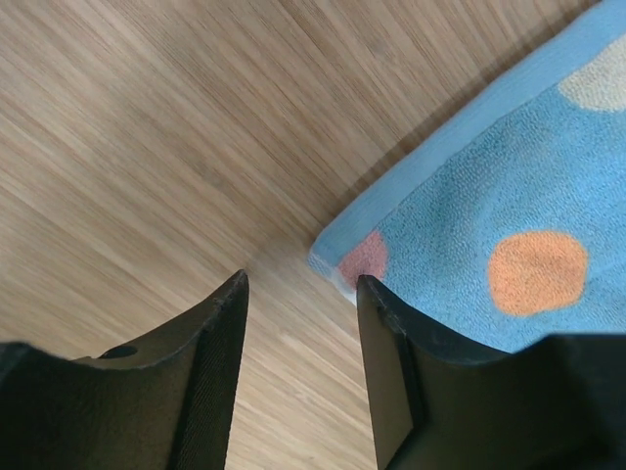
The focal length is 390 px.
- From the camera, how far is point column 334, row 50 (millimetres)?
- about 119 mm
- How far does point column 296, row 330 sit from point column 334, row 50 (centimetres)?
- about 11.0 cm
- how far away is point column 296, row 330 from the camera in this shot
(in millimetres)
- about 167 mm
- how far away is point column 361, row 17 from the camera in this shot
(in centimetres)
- about 11.6 cm
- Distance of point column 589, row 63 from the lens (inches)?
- about 5.0 in
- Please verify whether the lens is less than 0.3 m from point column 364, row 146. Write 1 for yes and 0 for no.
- 1
